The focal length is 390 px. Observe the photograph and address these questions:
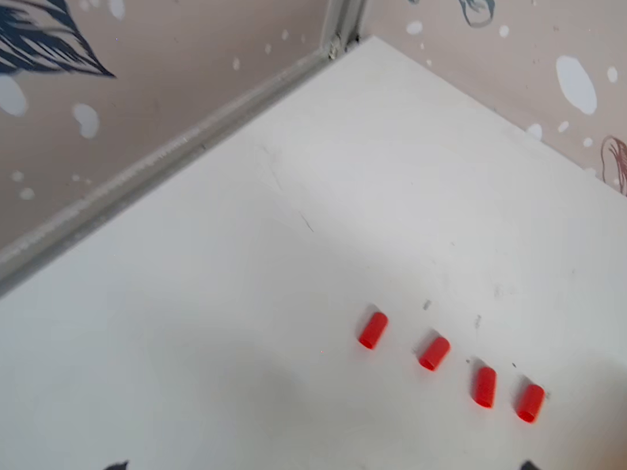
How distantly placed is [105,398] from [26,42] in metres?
0.194

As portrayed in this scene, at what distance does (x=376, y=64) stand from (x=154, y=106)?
241 millimetres

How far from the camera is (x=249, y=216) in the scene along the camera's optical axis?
11.33 inches

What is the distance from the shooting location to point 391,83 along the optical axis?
426 millimetres

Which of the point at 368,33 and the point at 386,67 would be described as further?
the point at 368,33

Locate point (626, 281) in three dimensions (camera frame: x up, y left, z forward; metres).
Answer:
(-0.039, -0.278, 0.334)

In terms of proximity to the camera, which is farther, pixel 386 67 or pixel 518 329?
pixel 386 67

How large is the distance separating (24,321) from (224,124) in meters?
0.251

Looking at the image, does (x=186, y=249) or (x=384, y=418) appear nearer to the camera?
(x=384, y=418)

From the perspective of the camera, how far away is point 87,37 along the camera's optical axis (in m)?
0.261

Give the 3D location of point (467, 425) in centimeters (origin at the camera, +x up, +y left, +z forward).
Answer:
(-11.1, -9.6, 23.1)

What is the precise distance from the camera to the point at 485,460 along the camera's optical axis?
0.221m

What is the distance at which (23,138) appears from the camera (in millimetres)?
258

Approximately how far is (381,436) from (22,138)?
0.932 ft

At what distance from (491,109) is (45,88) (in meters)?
0.449

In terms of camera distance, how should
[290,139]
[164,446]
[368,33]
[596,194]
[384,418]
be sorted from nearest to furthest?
[164,446] < [384,418] < [290,139] < [596,194] < [368,33]

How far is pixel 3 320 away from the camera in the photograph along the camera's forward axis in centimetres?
21.3

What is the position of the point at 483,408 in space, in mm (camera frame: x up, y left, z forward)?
(-105, -110, 240)

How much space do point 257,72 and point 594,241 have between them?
37.2cm

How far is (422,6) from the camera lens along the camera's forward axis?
0.464 meters

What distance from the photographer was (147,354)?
21.9cm

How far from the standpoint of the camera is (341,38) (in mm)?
508

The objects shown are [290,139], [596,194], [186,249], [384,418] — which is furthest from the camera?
[596,194]
